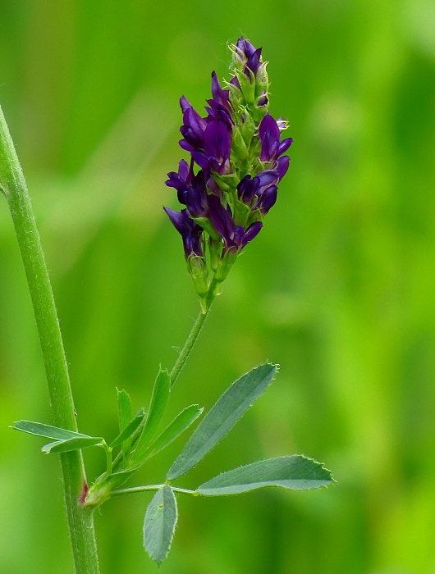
**Question:** how far apart the individual purple floret at (231,228) and the green leaflet at (268,476)
**Answer:** about 37 mm

**Question:** Give me the depth of the green leaflet at (268,476).
**Answer:** about 175 mm

**Question:** What distance separates the leaf petiole at (149,489) from the camera?
**Answer:** about 169 mm

**Question:** The individual purple floret at (231,228) is less than 70 mm from camera, true? True or false?
**Answer:** false

